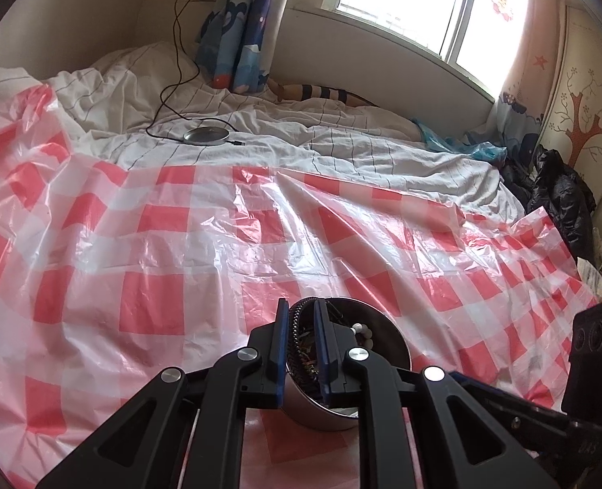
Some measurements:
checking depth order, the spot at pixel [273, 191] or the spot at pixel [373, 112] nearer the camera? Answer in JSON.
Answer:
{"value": "spot at pixel [273, 191]"}
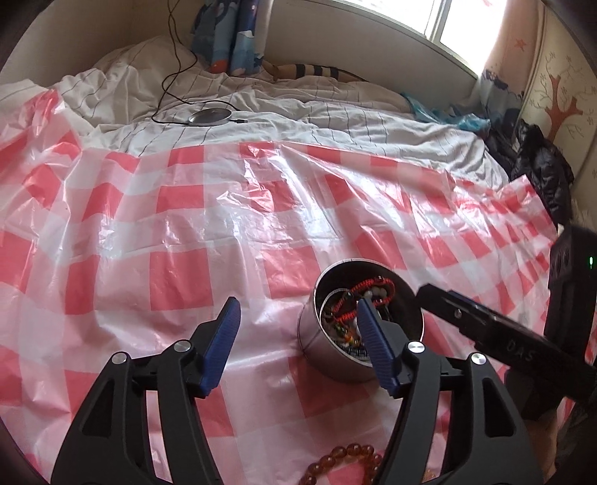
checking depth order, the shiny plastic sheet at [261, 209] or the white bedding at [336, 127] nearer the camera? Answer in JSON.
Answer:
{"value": "shiny plastic sheet"}
